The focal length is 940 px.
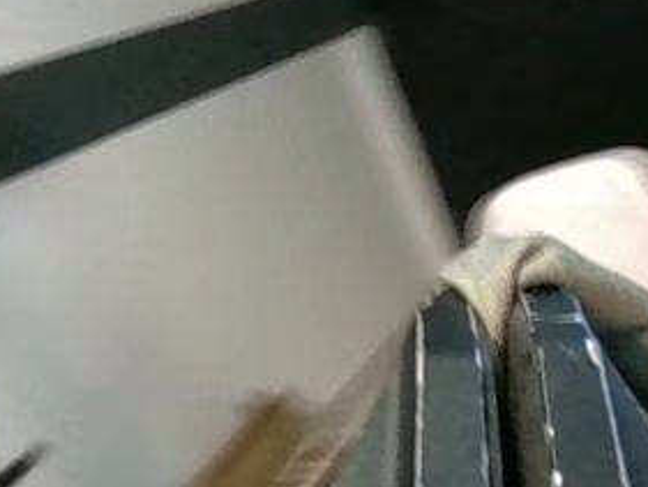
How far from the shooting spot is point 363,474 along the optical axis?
8.1cm

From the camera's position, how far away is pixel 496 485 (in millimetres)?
77

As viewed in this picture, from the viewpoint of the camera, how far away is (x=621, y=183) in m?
1.08

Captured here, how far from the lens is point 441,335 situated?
0.09 meters

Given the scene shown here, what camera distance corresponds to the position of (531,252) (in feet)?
0.35

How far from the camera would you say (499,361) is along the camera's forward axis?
9.4 centimetres

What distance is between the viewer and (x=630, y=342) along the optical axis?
112 mm

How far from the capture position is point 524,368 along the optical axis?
0.09 m

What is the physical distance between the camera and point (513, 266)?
0.352 feet
